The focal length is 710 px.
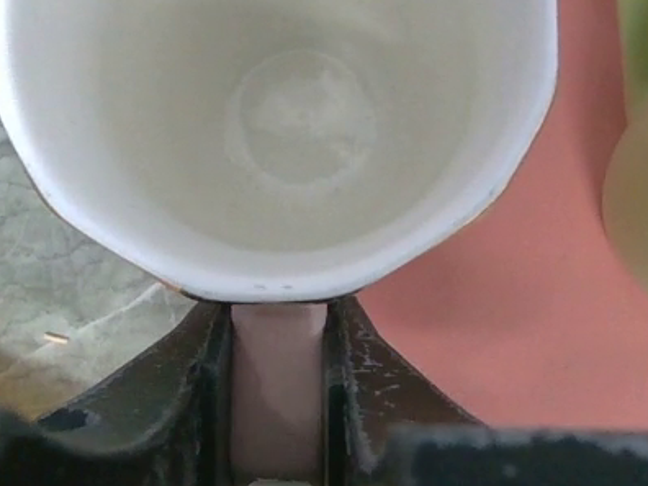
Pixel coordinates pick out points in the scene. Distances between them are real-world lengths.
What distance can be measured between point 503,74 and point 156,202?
0.06m

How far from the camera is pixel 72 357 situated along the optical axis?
8.47 inches

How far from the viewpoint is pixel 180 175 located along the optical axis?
14.6 centimetres

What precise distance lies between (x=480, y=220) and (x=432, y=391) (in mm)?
131

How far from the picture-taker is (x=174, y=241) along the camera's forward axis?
110 millimetres

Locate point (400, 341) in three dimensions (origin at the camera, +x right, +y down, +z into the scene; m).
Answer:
(0.022, 0.029, 0.211)

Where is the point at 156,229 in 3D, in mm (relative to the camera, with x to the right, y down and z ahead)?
(-26, -2, 110)

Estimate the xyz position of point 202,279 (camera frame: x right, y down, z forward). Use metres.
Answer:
(-0.017, 0.005, 0.101)

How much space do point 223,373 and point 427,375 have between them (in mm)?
127

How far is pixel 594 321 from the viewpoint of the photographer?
0.684 feet

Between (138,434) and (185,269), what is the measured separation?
3.4 centimetres

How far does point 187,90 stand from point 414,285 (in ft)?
0.30

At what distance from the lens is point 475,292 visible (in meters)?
0.21

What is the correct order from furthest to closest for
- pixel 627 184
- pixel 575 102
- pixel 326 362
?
1. pixel 575 102
2. pixel 627 184
3. pixel 326 362

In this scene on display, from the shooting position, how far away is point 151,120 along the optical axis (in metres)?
0.14

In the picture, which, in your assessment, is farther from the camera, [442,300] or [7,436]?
[442,300]

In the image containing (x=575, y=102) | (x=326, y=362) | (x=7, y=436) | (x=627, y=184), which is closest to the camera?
(x=7, y=436)

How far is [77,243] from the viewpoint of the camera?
21.5 centimetres

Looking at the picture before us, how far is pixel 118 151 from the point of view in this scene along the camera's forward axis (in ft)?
0.40

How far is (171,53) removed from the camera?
0.469 ft

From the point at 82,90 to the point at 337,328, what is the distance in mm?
57

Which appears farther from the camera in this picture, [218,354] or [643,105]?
[643,105]

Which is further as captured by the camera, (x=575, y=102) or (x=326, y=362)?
(x=575, y=102)
